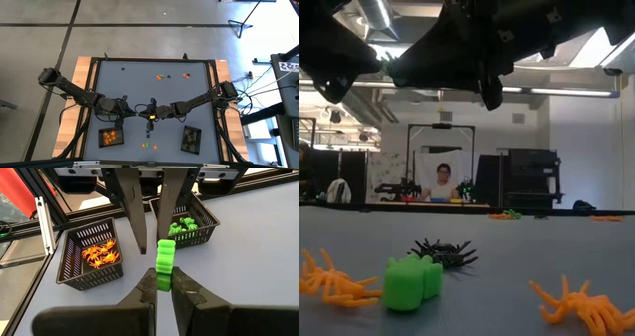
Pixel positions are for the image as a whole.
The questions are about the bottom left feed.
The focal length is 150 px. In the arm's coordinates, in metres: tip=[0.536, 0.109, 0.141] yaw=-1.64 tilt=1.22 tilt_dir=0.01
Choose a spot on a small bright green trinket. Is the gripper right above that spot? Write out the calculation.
Small bright green trinket: at (164, 259)
Going straight down, the gripper lands at: (163, 276)
Error right in the image ≈ 0.003 m
Error up in the image ≈ -0.002 m
Image right, in the arm's axes = (cos(yaw), sin(yaw)) = (cos(-1.64), sin(-1.64)) = (-0.069, -0.998)
Image up, in the arm's axes = (-sin(yaw), cos(yaw)) = (0.998, -0.069)
Move = error right × image right + error up × image up = 0.003 × (-0.069, -0.998) + (-0.002) × (0.998, -0.069) = (-0.002, -0.003) m
Target = tip + move = (0.536, 0.109) + (-0.002, -0.003) = (0.534, 0.106) m
Length of the move = √((-0.002)² + (-0.003)²) = 0.004 m
Lined up (within 0.02 m)? 0.004 < 0.02, so yes
